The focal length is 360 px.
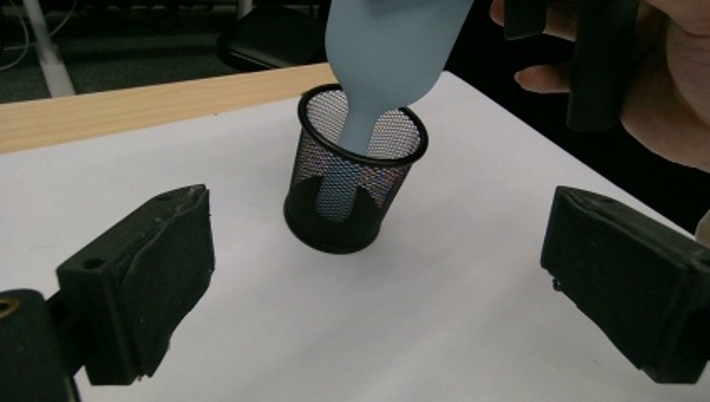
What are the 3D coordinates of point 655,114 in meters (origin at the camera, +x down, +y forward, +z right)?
(-0.041, 0.170, 0.142)

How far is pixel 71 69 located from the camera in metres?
1.364

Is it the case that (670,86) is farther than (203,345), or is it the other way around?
(203,345)

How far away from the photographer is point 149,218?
0.239 ft

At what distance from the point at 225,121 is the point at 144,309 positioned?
0.326 m

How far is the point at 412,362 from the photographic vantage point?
0.240 metres

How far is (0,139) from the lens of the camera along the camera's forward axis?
305 millimetres

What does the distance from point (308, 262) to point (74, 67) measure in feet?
5.276

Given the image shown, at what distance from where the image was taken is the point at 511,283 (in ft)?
1.012

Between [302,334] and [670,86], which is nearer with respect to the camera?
[670,86]

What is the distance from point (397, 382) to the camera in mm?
228

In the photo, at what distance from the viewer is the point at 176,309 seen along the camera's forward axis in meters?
0.076

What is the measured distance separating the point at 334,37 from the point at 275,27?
0.986 m

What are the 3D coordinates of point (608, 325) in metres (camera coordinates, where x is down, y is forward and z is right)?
(0.026, 0.076, 0.053)

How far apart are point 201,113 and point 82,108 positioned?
10.9 cm

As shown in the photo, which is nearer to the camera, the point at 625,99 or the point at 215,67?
the point at 625,99

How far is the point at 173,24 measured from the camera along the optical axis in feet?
5.905

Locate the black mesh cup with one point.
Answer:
(355, 180)
